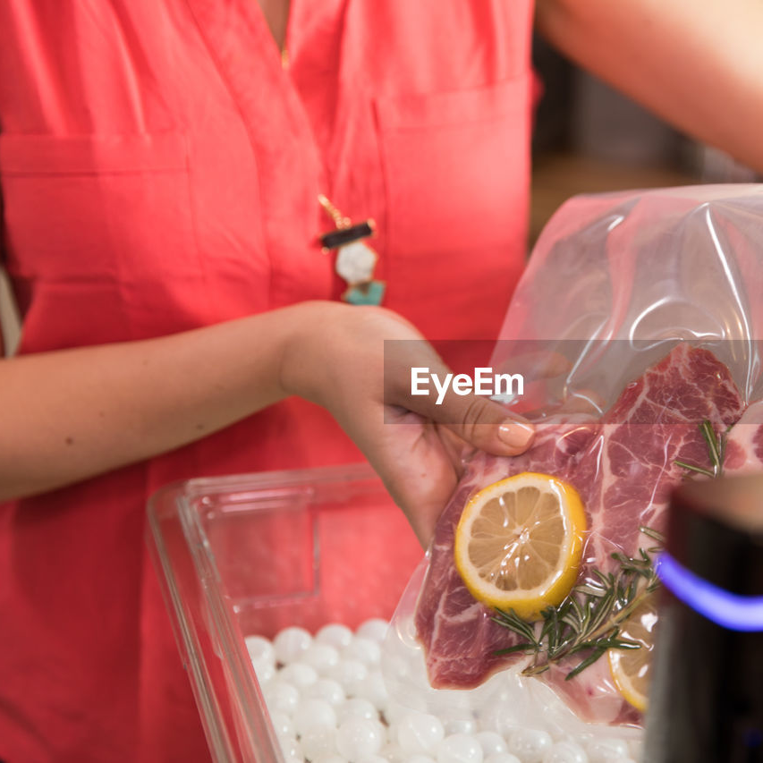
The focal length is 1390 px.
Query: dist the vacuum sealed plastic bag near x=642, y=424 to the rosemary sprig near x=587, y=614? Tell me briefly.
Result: Close to 8.6 cm.
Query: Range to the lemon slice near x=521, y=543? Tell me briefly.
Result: The lemon slice near x=521, y=543 sits about 56.0 cm away.
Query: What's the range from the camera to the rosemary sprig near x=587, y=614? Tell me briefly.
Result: Somewhere near 54.2 cm.
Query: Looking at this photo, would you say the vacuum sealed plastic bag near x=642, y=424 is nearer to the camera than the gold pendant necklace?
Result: Yes.
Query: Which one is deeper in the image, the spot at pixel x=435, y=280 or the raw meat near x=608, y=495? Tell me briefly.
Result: Probably the spot at pixel x=435, y=280.
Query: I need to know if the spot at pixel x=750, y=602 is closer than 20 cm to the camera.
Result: No.
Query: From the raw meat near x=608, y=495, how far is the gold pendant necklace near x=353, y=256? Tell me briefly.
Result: About 22.0 cm.
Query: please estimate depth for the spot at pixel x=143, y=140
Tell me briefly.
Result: Approximately 66.4 cm.
